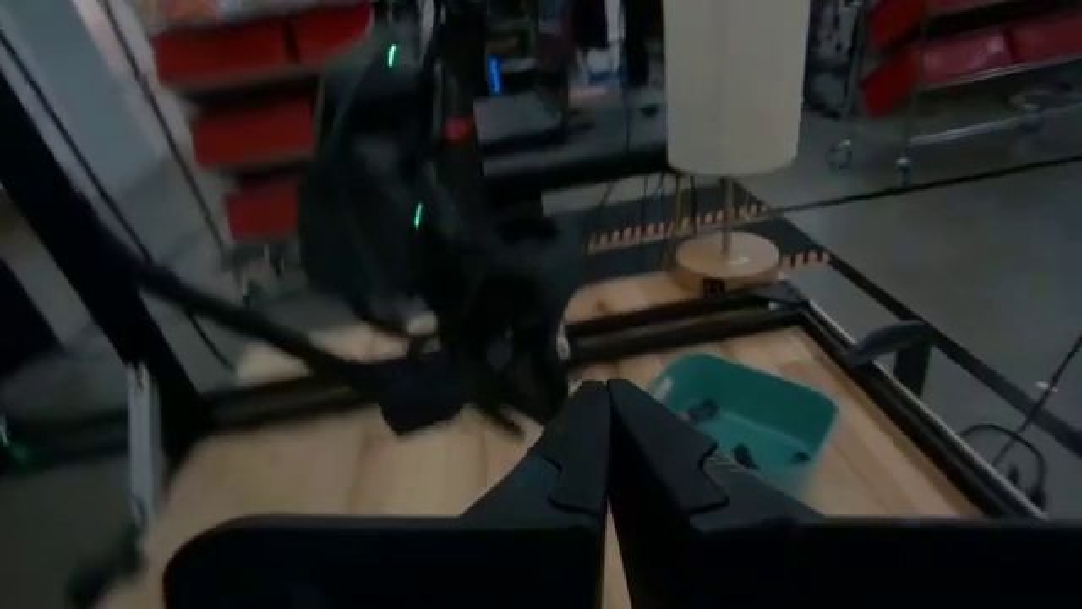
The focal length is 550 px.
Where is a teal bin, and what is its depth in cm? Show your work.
Location: (761, 413)
Edge pixels: (661, 374), (822, 452)
Size in pixels = √((822 - 661)² + (452 - 374)²) = 179 px
True size ≈ 15.6 cm
Depth = focal length · true size / size in pixels = 550 · 15.6 / 179 = 47.9 cm
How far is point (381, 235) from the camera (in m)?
0.260
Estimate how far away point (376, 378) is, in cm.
62.4
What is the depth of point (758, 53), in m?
0.578
